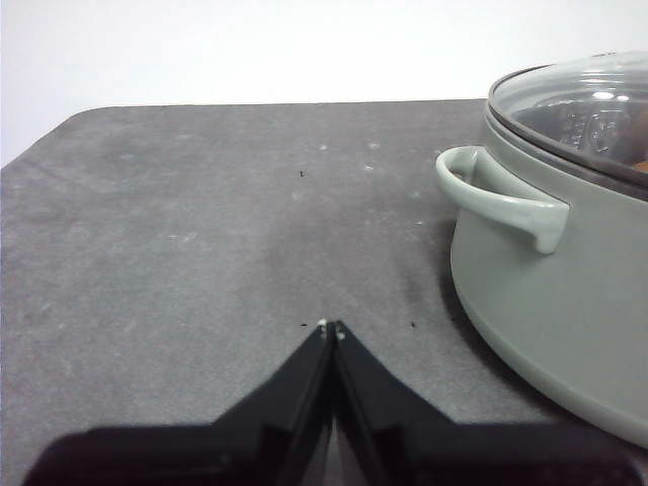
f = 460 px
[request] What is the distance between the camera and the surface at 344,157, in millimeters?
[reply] 550mm
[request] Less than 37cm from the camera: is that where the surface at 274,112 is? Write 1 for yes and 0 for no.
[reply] 0
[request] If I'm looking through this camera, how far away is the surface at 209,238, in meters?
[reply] 0.398m
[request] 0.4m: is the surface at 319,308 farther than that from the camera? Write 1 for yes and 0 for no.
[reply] 0
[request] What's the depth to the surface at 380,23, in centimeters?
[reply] 68.7cm
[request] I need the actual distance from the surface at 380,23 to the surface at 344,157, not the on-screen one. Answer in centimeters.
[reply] 26.9cm
